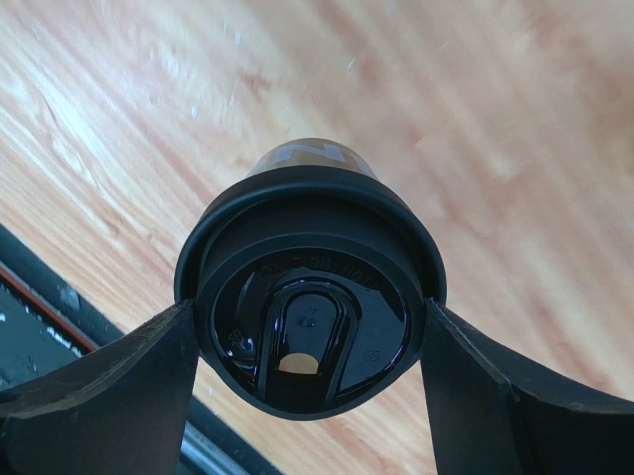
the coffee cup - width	0.078m
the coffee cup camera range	0.135m
